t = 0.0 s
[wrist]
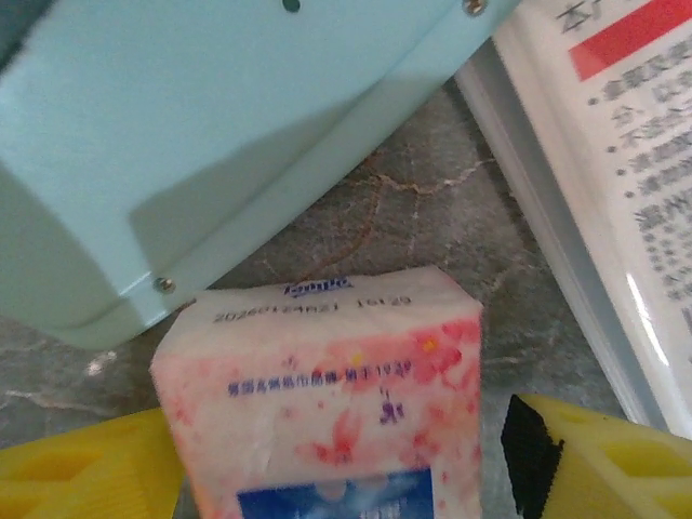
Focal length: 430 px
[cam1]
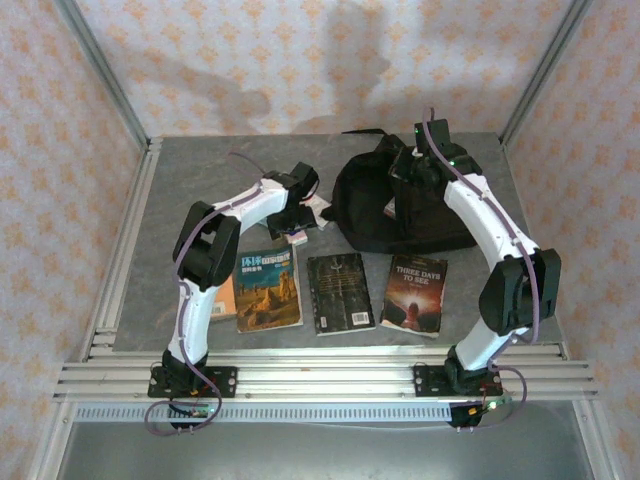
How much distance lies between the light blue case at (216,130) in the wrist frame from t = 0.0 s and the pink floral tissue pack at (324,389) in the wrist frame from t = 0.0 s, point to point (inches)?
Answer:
1.6
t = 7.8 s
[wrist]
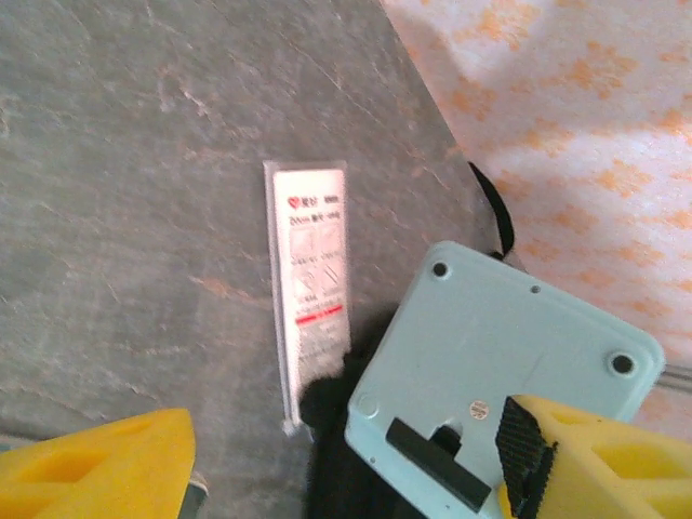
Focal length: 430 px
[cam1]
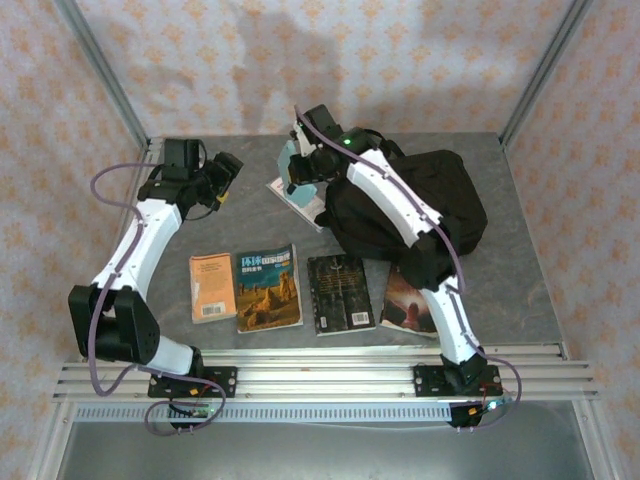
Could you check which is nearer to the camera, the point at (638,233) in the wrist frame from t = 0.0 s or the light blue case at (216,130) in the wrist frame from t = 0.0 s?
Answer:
light blue case at (216,130) in the wrist frame from t = 0.0 s
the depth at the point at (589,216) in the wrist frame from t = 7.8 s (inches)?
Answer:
21.0
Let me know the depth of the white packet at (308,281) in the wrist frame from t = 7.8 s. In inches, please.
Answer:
14.0
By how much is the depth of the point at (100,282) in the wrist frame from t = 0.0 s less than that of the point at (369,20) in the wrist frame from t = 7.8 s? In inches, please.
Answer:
12.7
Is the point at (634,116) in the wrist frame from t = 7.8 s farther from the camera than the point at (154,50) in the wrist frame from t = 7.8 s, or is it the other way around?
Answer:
point at (634,116) in the wrist frame from t = 7.8 s
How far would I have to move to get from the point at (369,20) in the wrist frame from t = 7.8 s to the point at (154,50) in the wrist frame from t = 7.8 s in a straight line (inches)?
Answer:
8.5
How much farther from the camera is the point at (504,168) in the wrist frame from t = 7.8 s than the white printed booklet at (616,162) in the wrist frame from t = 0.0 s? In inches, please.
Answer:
17.7
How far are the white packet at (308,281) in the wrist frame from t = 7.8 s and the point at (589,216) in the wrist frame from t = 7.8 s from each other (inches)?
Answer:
15.4
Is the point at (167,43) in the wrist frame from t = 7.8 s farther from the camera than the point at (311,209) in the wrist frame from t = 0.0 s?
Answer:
Yes.
